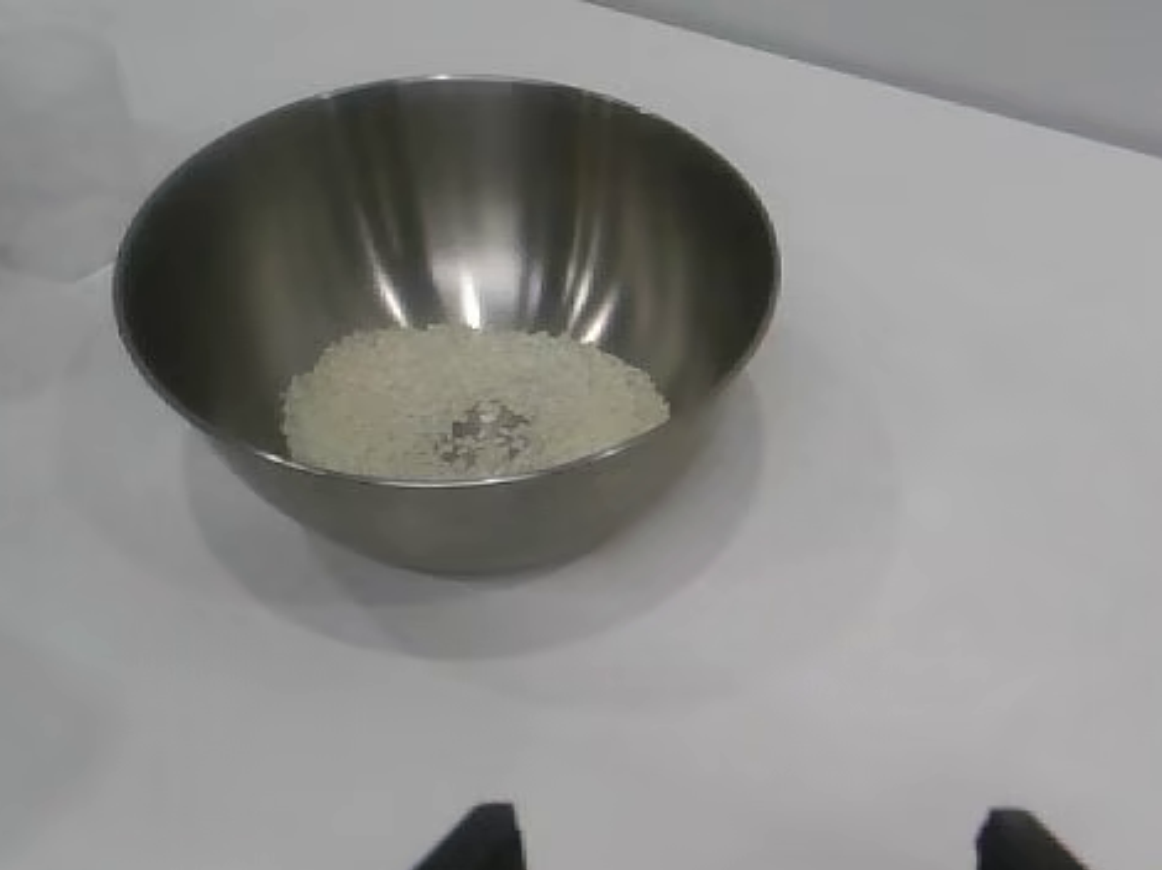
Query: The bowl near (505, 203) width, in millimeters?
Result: approx. 205 millimeters
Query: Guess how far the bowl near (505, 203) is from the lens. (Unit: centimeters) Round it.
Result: approx. 50 centimeters
